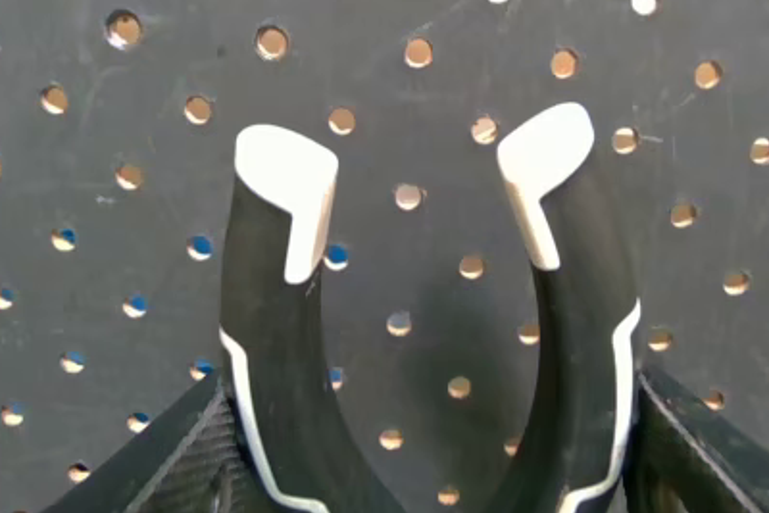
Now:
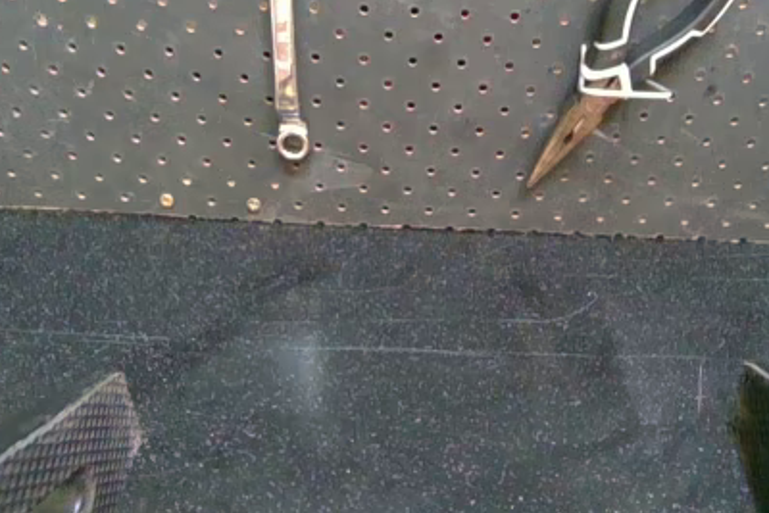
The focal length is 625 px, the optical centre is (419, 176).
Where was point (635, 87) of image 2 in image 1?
out of view
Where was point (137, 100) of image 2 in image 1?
out of view
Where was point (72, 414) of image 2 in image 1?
on the gripper
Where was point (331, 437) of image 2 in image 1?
out of view
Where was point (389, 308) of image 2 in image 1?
out of view
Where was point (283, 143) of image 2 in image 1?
out of view
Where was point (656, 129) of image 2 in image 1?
out of view
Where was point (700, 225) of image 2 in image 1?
out of view
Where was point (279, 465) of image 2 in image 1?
out of view
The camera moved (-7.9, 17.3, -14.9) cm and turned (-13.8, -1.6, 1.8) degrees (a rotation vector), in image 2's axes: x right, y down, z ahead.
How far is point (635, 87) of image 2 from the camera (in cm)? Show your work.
Match in image 1: out of view, so can't triangulate
Depth by eye ~ 33.0 cm
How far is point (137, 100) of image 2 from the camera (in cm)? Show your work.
Match in image 1: out of view, so can't triangulate
Depth by eye ~ 34.8 cm
